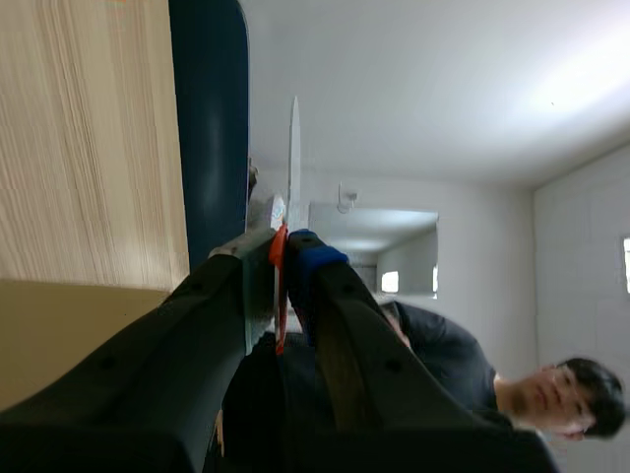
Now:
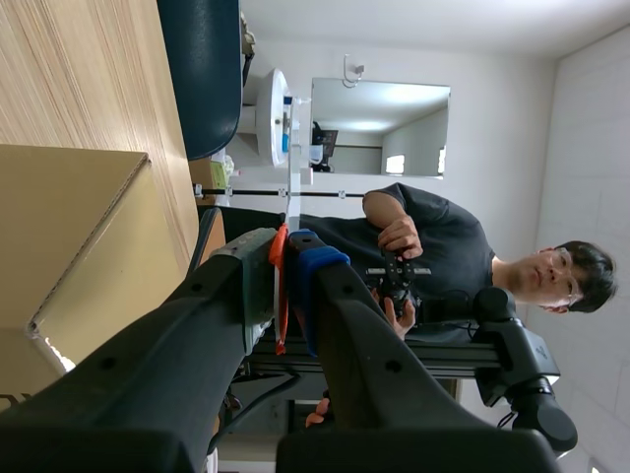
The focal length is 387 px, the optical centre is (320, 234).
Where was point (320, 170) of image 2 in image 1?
hidden
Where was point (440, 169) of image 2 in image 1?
[434, 288]
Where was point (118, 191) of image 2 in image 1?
hidden
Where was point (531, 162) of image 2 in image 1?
[522, 281]
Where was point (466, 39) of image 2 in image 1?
[449, 172]
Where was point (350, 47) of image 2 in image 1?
[345, 177]
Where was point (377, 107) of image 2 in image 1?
[370, 229]
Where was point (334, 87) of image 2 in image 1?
[329, 212]
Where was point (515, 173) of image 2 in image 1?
[508, 293]
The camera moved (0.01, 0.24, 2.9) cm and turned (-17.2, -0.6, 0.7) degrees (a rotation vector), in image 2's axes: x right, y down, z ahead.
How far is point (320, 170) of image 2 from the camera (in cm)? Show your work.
In image 1: hidden, so can't triangulate
Estimated depth ≈ 280.3 cm
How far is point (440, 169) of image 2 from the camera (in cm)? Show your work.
In image 1: (434, 288)
Lens distortion: small
Corrected for the turn = (434, 288) rotated by (17.2, 0.6, -0.7) degrees = (439, 169)
Parallax in x = 439 - 440 = -1 px, too small to triangulate
Estimated depth ≈ 271.4 cm
